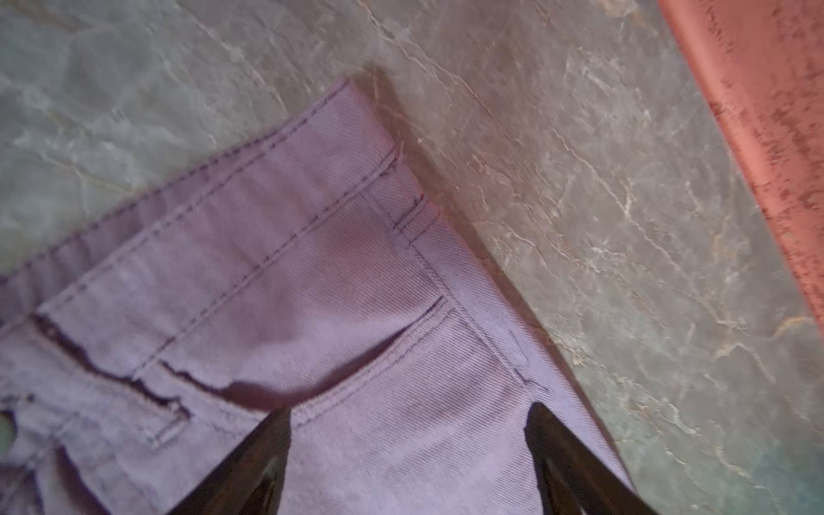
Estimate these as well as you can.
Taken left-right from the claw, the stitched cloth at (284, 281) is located 5.6 centimeters to the left.
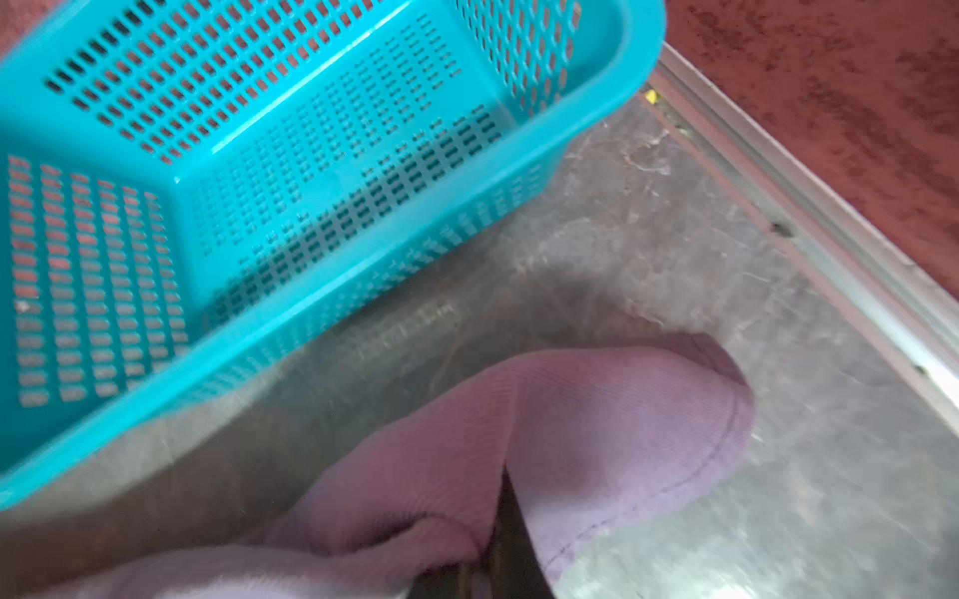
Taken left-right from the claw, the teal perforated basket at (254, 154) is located 19.4 centimeters to the left.
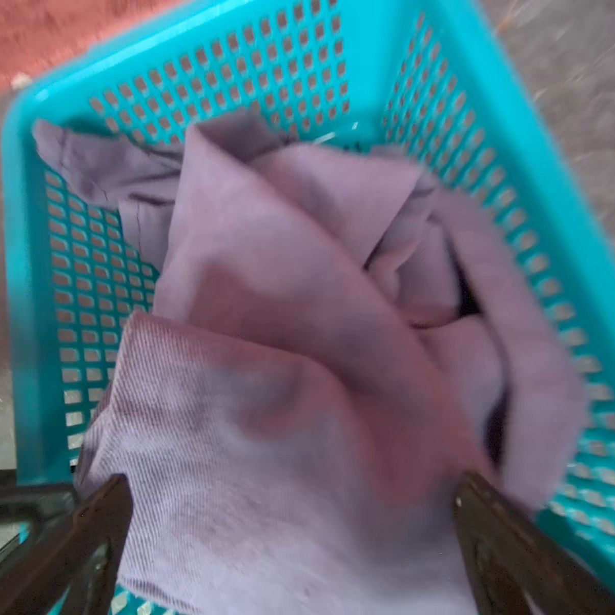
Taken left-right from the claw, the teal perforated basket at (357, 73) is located 4.7 centimeters to the right.
